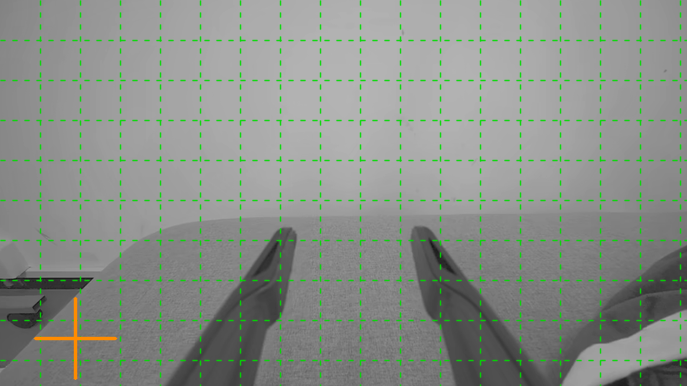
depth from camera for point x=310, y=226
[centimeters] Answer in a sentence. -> Looking through the camera, point x=310, y=226 is about 38.2 cm away.
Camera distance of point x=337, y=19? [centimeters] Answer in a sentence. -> Relative to the camera, point x=337, y=19 sits at a depth of 50.9 cm.
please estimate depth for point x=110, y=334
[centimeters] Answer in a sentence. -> Seen from the camera, point x=110, y=334 lies at a depth of 23.6 cm.
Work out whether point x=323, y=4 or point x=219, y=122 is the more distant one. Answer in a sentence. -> Of point x=323, y=4 and point x=219, y=122, the more remote from the camera is point x=219, y=122.
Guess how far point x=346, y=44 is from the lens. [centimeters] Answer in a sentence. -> From where the picture was taken, point x=346, y=44 is about 52.5 cm away.
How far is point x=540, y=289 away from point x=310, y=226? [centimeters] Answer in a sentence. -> The vector from point x=540, y=289 to point x=310, y=226 has a length of 25.6 cm.
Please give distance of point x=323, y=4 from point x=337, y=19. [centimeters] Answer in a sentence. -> The estimated distance from point x=337, y=19 to point x=323, y=4 is 3.5 cm.
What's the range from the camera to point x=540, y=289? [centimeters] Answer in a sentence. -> The photo places point x=540, y=289 at a depth of 25.4 cm.
